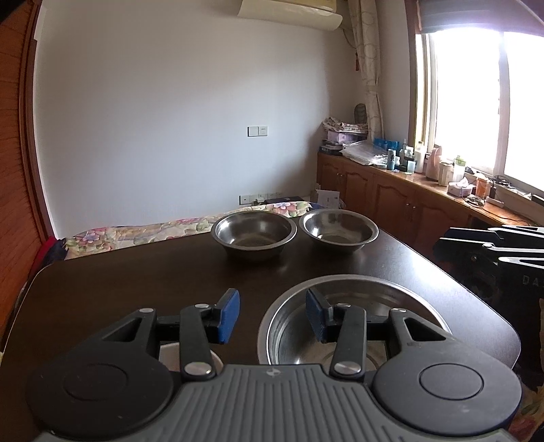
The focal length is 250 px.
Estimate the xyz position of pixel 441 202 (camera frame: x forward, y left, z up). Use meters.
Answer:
(1.109, -0.862, 0.179)

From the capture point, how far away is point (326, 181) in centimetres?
211.1

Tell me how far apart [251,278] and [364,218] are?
0.226 meters

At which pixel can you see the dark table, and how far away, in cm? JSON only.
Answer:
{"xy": [136, 289], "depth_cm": 29.8}

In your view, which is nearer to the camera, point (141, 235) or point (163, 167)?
point (141, 235)

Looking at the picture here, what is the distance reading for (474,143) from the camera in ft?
4.009

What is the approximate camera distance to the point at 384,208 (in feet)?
5.024

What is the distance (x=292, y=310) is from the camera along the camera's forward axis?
22.0cm

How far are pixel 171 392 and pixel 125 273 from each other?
13.37 inches

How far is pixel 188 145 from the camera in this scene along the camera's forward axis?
176.1 centimetres

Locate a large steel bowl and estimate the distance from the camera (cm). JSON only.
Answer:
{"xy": [367, 289], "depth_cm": 22.1}

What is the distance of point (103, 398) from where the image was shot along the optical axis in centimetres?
4.1

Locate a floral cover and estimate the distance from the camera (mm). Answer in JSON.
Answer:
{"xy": [136, 231], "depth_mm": 1179}

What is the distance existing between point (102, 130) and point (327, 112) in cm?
186.6

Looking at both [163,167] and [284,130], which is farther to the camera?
[284,130]

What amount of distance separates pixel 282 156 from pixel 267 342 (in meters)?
2.019

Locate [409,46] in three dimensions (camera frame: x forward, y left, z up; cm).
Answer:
(127.8, -98.5, 140.6)

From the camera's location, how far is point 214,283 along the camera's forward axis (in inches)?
12.61

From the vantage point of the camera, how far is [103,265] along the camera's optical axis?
0.338 meters

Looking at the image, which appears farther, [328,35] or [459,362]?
[328,35]
